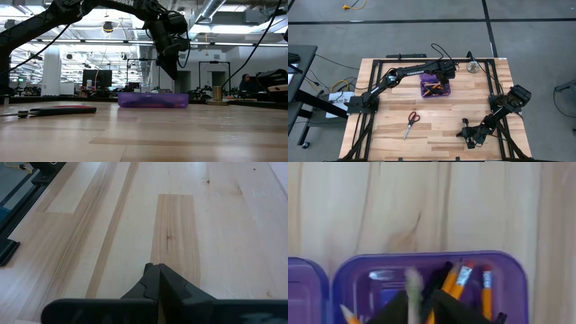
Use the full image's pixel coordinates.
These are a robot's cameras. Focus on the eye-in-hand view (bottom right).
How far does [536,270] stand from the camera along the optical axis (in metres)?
0.204

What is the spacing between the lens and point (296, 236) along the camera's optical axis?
0.189m

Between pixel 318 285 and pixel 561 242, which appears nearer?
pixel 318 285

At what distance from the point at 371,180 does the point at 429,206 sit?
0.055 meters

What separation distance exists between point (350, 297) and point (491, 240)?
0.411 feet

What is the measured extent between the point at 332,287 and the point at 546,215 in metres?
0.187

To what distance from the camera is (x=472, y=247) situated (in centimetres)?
20.2

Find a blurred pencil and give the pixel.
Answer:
(411, 317)

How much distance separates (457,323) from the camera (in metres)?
0.072

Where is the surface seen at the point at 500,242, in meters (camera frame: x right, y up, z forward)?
(0.056, 0.000, 0.204)

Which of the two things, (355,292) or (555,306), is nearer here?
(355,292)

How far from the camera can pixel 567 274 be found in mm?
206

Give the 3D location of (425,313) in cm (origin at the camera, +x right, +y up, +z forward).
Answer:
(-0.5, -5.4, 17.5)

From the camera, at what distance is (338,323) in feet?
0.567

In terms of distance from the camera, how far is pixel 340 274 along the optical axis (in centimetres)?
17.8

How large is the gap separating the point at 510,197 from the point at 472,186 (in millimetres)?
34

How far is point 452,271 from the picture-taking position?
18.2 centimetres
